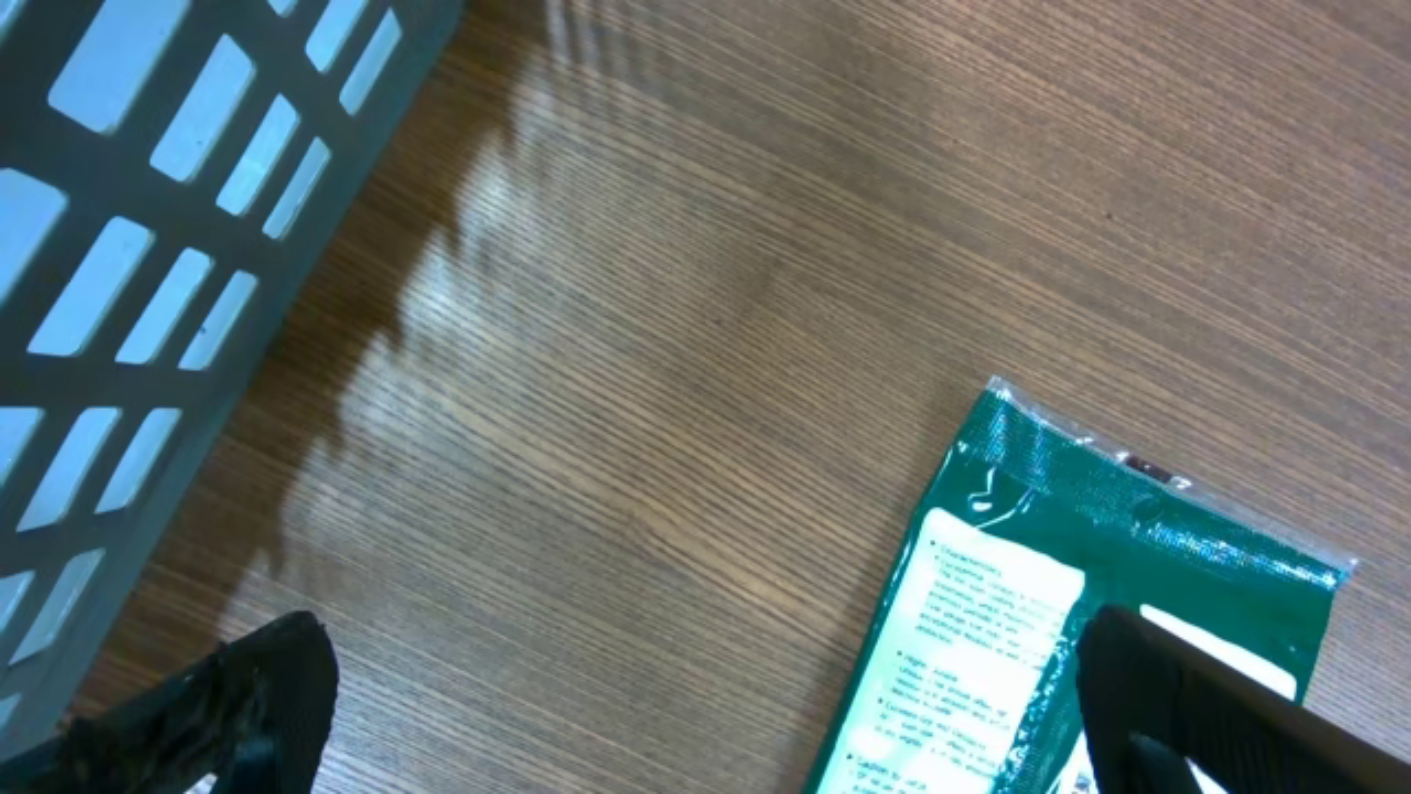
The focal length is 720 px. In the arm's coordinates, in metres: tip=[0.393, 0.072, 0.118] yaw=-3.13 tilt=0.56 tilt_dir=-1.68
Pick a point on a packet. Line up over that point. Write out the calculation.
Packet: pixel (1061, 528)
Where the gripper would land: (672, 547)
Offset right in the image ≈ 0.125 m
Offset up in the image ≈ 0.007 m
Image right, in the arm's axes = (cos(yaw), sin(yaw)) = (cos(-3.13), sin(-3.13)) = (-1.000, -0.012)
Image up, in the arm's axes = (-sin(yaw), cos(yaw)) = (0.012, -1.000)
Move = offset right × image right + offset up × image up = 0.125 × (-1.000, -0.012) + 0.007 × (0.012, -1.000) = (-0.125, -0.009) m
New position = tip + move = (0.393, 0.072) + (-0.125, -0.009) = (0.268, 0.063) m
Distance to move = √((-0.125)² + (-0.009)²) = 0.125 m
Lined up before the move (within 0.02 m)? 0.125 ≥ 0.02, so no
